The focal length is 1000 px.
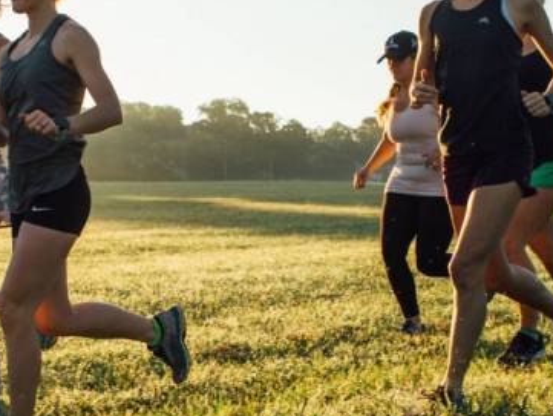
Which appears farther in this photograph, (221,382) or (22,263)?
(221,382)

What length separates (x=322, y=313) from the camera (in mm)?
8929

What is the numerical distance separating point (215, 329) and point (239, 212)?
75.1 feet

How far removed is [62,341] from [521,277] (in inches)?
126

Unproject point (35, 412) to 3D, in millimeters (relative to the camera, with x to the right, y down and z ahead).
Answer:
(-1276, 1077, 5220)

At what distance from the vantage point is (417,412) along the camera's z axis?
5.06 m

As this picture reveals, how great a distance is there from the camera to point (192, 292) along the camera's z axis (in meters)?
10.4

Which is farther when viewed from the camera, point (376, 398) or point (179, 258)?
point (179, 258)

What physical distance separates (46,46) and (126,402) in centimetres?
199

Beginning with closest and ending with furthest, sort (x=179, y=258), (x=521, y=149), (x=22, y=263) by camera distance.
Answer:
(x=22, y=263) → (x=521, y=149) → (x=179, y=258)

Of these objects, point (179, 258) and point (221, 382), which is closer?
point (221, 382)

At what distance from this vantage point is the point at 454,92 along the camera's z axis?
17.9ft

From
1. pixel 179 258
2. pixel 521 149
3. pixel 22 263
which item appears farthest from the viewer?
pixel 179 258

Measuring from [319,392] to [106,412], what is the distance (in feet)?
3.85

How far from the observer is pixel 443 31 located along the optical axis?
5.48m

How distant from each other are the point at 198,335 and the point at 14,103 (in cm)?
330

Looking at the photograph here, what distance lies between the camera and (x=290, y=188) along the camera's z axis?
6039 cm

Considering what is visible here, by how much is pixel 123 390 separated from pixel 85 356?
995 millimetres

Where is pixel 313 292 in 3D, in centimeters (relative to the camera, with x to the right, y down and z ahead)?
(35, 87, 1057)

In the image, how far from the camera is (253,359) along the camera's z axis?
269 inches

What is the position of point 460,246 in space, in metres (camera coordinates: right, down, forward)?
(0.92, 0.19, 5.33)

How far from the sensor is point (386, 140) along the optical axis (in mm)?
8257

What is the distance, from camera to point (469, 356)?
524 centimetres
